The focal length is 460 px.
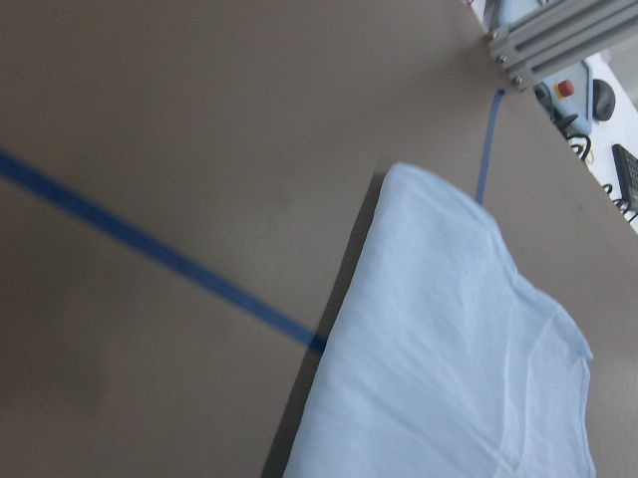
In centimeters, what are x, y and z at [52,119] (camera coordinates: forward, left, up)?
(19.1, 11.0, 5.1)

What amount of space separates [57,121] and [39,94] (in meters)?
0.01

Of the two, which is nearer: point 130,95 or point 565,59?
point 130,95

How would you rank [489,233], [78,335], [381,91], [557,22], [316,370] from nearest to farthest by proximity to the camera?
1. [78,335]
2. [316,370]
3. [381,91]
4. [489,233]
5. [557,22]

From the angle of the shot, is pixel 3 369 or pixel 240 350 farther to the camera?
pixel 240 350

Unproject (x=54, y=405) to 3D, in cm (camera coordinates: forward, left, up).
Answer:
(17.1, 9.8, -6.1)

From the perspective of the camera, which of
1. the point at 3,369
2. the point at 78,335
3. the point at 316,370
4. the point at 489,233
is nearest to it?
the point at 3,369

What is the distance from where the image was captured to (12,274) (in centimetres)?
17.0

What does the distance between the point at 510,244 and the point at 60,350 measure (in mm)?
350

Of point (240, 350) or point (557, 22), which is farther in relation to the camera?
point (557, 22)

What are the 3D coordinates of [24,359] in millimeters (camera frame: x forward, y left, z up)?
(168, 107, -43)

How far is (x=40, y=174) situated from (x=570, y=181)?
0.51 metres

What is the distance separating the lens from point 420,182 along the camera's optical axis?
0.33 metres

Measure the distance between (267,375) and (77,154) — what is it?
5.19 inches

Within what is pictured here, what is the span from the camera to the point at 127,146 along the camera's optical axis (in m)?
0.21

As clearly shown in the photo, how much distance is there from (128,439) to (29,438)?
0.117 feet

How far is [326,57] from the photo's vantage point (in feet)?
1.00

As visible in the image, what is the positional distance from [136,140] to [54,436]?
12.6cm

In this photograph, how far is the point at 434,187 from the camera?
340mm

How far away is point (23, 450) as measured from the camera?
159 millimetres

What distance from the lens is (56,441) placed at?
16.9 centimetres

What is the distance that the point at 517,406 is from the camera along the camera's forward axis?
1.129ft

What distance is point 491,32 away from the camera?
18.46 inches
